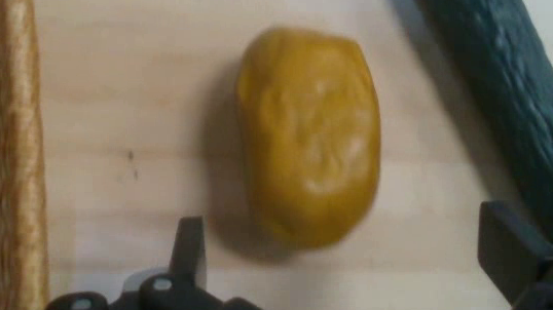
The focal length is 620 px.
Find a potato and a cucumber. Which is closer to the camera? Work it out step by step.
Potato: at (310, 134), depth ≈ 23.3 cm
Cucumber: at (471, 12), depth ≈ 27.9 cm
Comparison: 23.3 < 27.9
Closer to the camera: potato
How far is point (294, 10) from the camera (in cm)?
30.2
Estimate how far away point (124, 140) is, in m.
0.274
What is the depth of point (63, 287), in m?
0.253
